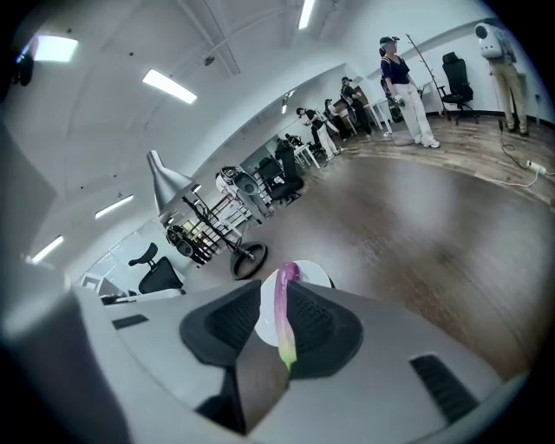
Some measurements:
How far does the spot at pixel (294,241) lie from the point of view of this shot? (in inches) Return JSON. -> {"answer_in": 13.6}
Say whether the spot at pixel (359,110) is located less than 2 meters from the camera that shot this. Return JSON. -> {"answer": false}
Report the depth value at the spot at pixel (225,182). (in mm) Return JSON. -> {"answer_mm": 2114}
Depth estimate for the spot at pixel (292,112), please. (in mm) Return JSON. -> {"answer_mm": 3636}
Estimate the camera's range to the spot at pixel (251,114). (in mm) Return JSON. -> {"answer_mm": 2876}
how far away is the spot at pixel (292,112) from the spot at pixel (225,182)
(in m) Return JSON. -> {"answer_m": 3.596}
